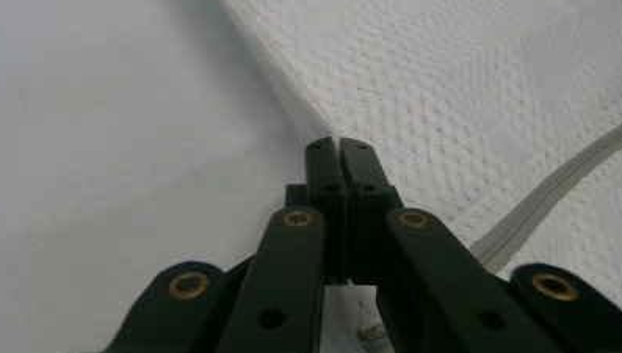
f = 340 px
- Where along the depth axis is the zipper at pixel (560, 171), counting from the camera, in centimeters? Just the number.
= 16.2
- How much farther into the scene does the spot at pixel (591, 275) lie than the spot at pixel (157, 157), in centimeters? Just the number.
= 3.2
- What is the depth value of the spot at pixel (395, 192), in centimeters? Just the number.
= 8.9
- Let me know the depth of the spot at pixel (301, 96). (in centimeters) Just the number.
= 12.1
